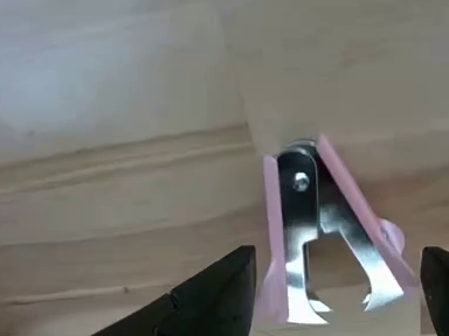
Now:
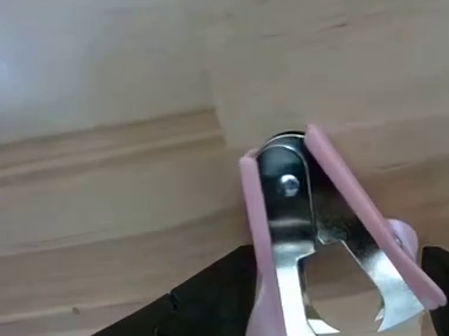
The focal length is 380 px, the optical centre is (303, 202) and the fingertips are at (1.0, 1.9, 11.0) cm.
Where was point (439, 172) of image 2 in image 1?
[430, 178]
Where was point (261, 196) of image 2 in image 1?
[278, 189]
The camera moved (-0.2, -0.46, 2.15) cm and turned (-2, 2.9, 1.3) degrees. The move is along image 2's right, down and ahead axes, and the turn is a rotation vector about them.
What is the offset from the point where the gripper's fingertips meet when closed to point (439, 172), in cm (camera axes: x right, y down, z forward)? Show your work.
In image 1: (430, 178)
Lens distortion: small
Without the rotation = (430, 178) rotated by (2, -2.9, -1.3) degrees = (409, 162)
Parallax in x = 409 - 439 = -30 px
Pixels from centre = 409 - 303 = 106 px
Depth = (focal length × move right - pixels from centre × move ahead) / parallax = (380 × (-0.2) - 106 × 2.15) / (-30) = (-76 - 227.9) / (-30) = -303.9 / (-30) = 10.1 cm
Right of the camera = (x - centre x) × depth / focal length = (439 - 303) × 10.1 / 380 = 3.6 cm
Down from the camera = (y - centre y) × depth / focal length = (172 - 202) × 10.1 / 380 = -0.8 cm
From the fingertips = (right, down, depth) - fingertips = (3.6, -0.8, 10.1) - (1.0, 1.9, 11.0) = (2.6, -2.7, -0.9) cm
Is that point where the fingertips would close? no
